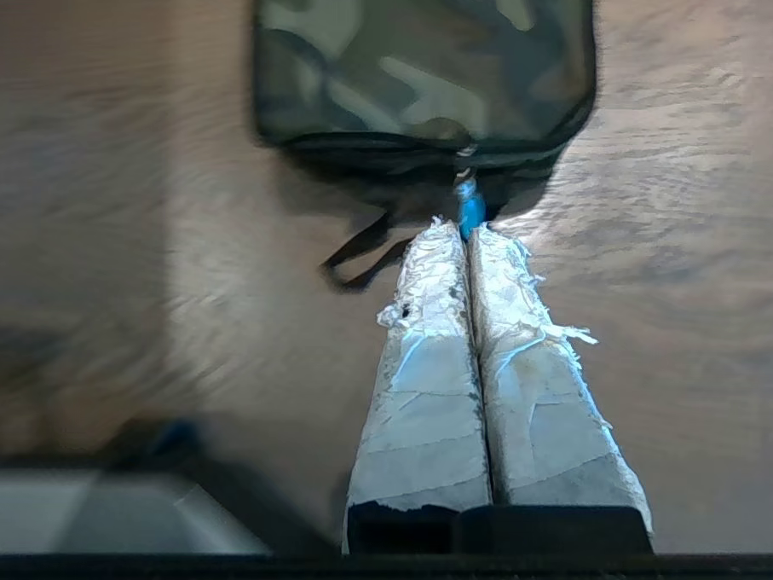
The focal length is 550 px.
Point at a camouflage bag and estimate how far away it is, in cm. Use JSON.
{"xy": [423, 53], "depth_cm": 49.1}
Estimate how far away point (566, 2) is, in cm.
48.8
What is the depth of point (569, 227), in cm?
64.4
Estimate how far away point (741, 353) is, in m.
0.62
